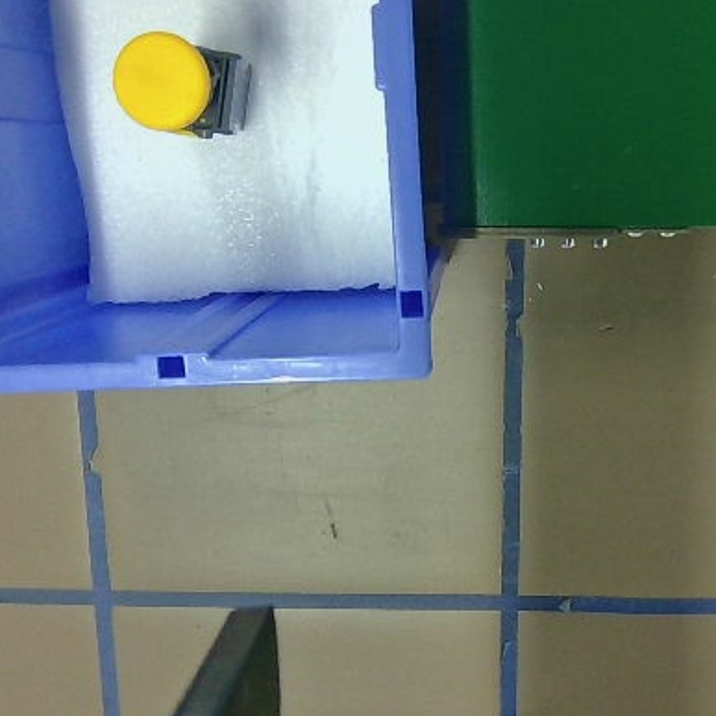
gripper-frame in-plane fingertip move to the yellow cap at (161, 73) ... Left: 13.5 cm; up: 13.3 cm
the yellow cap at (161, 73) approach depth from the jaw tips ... 19.6 cm
